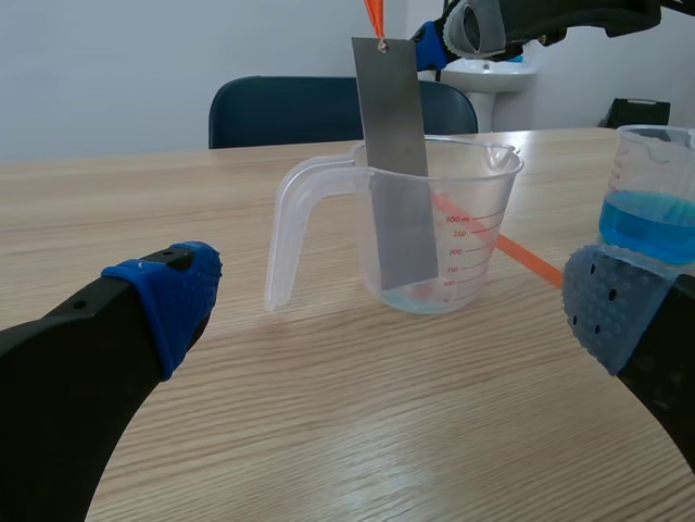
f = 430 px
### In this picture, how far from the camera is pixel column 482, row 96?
2343mm.

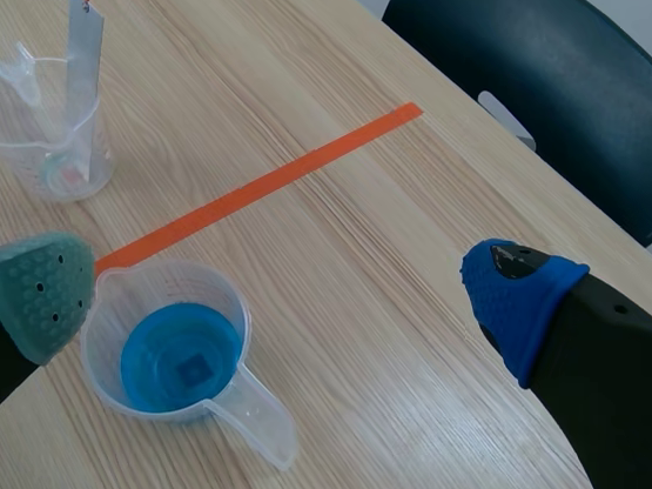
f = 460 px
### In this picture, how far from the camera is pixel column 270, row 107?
474mm.

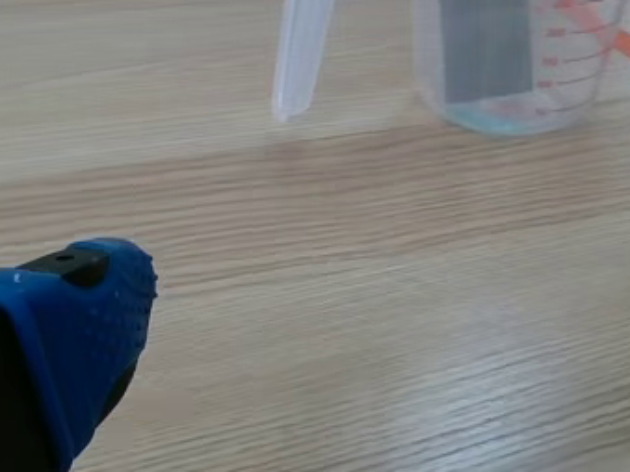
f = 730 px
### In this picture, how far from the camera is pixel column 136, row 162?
276mm.

